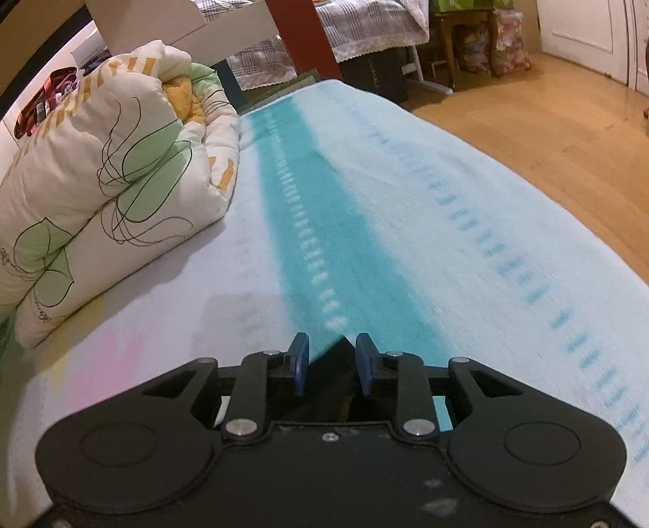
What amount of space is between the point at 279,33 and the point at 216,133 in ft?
1.155

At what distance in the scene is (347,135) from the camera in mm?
415

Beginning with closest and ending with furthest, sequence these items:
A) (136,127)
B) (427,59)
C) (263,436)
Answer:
(263,436), (136,127), (427,59)

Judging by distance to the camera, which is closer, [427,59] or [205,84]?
[205,84]

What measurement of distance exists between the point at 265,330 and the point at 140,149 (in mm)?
268

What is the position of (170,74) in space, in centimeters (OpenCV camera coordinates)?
(-30.0, -36.5, 41.5)

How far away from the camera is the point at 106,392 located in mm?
263

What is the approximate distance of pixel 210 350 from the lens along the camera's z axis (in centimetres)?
25.5

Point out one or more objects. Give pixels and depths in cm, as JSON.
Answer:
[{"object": "folded quilt", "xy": [102, 195], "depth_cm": 30.3}, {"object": "bed", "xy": [405, 203], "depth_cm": 28.6}]

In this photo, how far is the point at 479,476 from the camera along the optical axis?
40 millimetres

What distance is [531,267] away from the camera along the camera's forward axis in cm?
19.8

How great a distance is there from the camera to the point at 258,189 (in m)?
0.397

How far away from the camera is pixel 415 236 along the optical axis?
25.6 centimetres

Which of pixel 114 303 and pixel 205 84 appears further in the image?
pixel 205 84

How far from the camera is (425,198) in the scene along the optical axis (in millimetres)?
281

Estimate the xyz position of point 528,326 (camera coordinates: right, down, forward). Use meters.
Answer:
(0.135, 0.038, 0.174)

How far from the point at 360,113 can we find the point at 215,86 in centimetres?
34.8

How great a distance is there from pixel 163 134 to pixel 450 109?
1116 millimetres
